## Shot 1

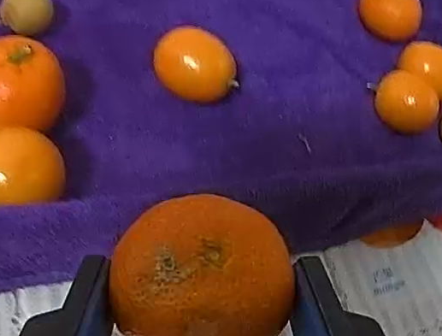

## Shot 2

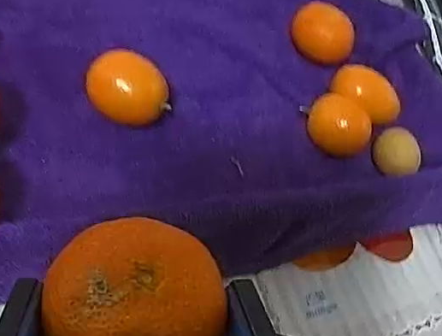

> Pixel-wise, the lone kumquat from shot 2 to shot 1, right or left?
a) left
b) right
b)
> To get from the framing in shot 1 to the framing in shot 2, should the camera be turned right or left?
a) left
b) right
b)
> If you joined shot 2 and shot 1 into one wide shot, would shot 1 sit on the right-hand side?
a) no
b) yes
a)
